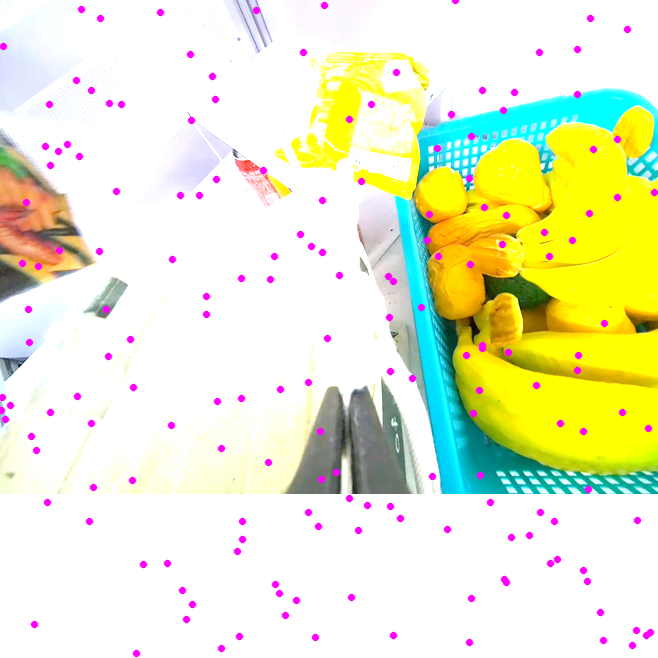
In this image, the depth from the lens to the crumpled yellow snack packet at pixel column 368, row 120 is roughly 217mm.
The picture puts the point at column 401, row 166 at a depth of 213mm.
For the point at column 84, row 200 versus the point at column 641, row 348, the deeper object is the point at column 84, row 200.
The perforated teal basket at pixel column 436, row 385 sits 201mm from the camera.
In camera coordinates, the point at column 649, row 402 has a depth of 163mm.
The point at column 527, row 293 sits 242mm from the camera.
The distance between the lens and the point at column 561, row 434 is 183mm.
